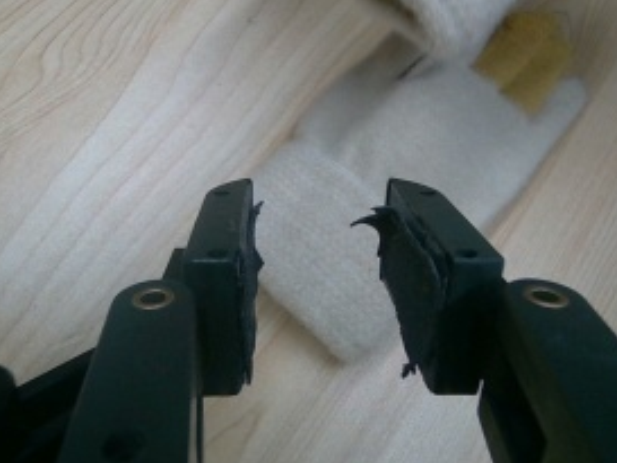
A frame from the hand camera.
Need depth of the surface at [387, 328] from the camera. Give it in m. Digits only.
0.184

Does the gap between the lens and the surface at [28, 364] exceed 0.36 m?
No

If I'm looking through this camera, how far away is the surface at [73, 278]? Give it in m. Digits only.
0.168

